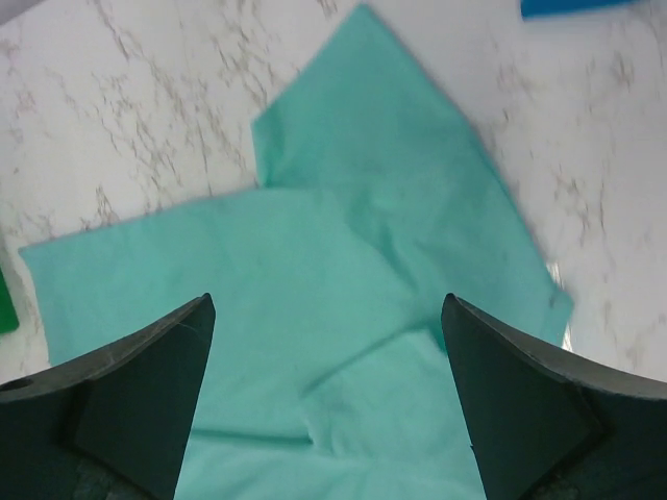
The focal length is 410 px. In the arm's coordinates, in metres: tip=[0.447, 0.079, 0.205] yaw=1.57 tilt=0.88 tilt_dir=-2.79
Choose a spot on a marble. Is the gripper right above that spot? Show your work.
Marble: pixel (130, 98)
Going straight down, the gripper lands at: (421, 264)
Offset right in the picture ≈ -0.301 m
Offset up in the picture ≈ 0.167 m
Picture right, in the arm's axes = (cos(yaw), sin(yaw)) = (cos(1.57), sin(1.57)) = (0.001, 1.000)
Picture up, in the arm's axes = (-sin(yaw), cos(yaw)) = (-1.000, 0.001)
Move = offset right × picture right + offset up × picture up = -0.301 × (0.001, 1.000) + 0.167 × (-1.000, 0.001) = (-0.167, -0.301) m
Target = tip + move = (0.447, 0.079) + (-0.167, -0.301) = (0.280, -0.222) m
Distance to move = √((-0.167)² + (-0.301)²) = 0.344 m
Lined up (within 0.02 m)? 0.344 ≥ 0.02, so no
